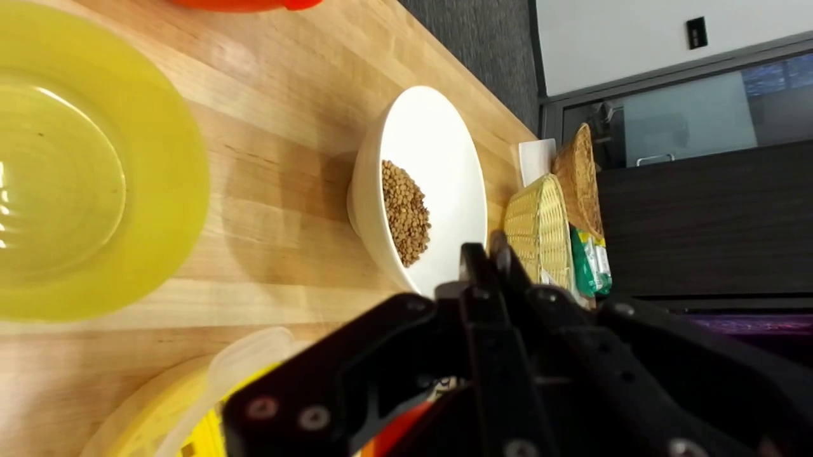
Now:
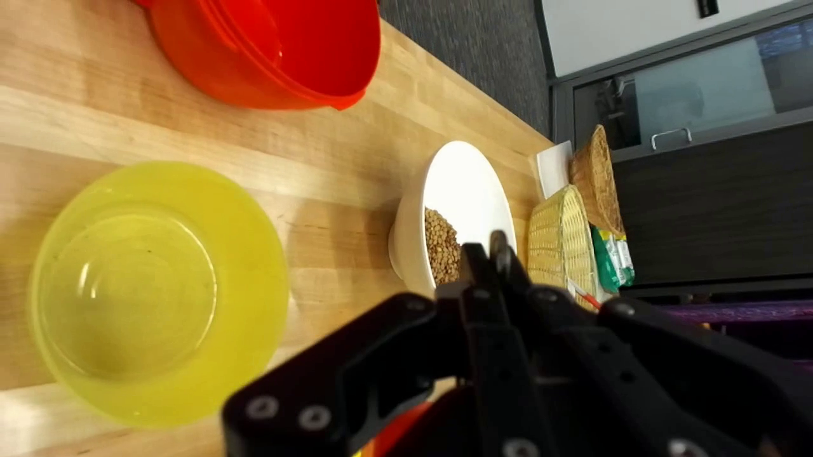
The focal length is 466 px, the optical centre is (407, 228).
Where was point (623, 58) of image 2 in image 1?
[613, 83]
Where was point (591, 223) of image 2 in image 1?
[570, 221]
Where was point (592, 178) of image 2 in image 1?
[574, 177]
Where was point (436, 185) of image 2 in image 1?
[401, 139]
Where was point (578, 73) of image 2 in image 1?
[569, 95]
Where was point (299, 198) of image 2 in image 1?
[245, 123]
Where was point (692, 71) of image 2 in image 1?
[679, 100]
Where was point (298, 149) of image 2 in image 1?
[248, 71]
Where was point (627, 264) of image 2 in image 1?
[605, 270]
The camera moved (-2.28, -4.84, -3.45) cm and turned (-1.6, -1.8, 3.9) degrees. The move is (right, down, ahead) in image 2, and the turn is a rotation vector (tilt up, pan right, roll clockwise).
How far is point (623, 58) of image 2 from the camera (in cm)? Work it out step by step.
Same point in image 1: (613, 83)
Lens distortion: small
Corrected for the turn = (613, 83) rotated by (1.6, 1.8, -3.9) degrees = (622, 52)
Parallax in y = 52 - 58 = -6 px, too small to triangulate
Depth by eye ≈ 407.3 cm
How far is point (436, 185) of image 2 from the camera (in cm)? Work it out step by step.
Same point in image 1: (401, 139)
Lens distortion: small
Corrected for the turn = (401, 139) rotated by (1.6, 1.8, -3.9) degrees = (409, 126)
Parallax in y = 126 - 185 = -59 px
Pixels from centre = 126 - 228 = -102 px
Depth = (focal length · move down - pixels from centre · move ahead) / parallax = (466 · (-4.84) - (-102) · (-3.45)) / (-59) = (-2255.44 - 351.9) / (-59) = -2607.34 / (-59) = 44.2 cm
